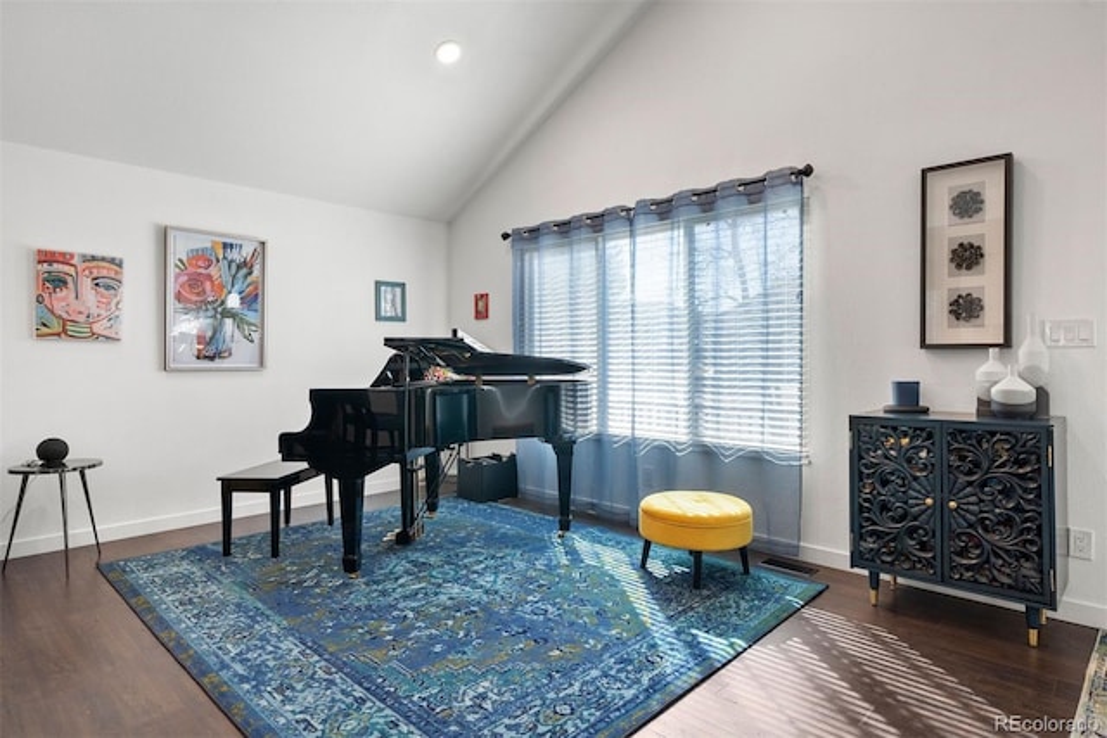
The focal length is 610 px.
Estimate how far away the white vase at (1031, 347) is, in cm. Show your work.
Opposite edges: (1031, 316), (1031, 385)
Actual size ≈ 28.3 cm
Apparent size = 385 − 316 = 69 px
Distance = focal length × actual size / apparent size = 610 × 28.3 / 69 = 250.2 cm
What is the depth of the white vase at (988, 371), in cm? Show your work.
Opposite edges: (1000, 357), (976, 396)
Actual size ≈ 19.3 cm
Apparent size = √((1000 − 976)² + (396 − 357)²) = 46 px
Distance = focal length × actual size / apparent size = 610 × 19.3 / 46 = 255.9 cm
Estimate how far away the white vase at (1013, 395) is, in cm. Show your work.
Opposite edges: (1013, 366), (1013, 417)
Actual size ≈ 19.8 cm
Apparent size = 417 − 366 = 51 px
Distance = focal length × actual size / apparent size = 610 × 19.8 / 51 = 236.8 cm
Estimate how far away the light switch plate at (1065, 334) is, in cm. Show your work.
Opposite edges: (1042, 333), (1095, 333)
Actual size ≈ 21.8 cm
Apparent size = 1095 − 1042 = 53 px
Distance = focal length × actual size / apparent size = 610 × 21.8 / 53 = 250.9 cm
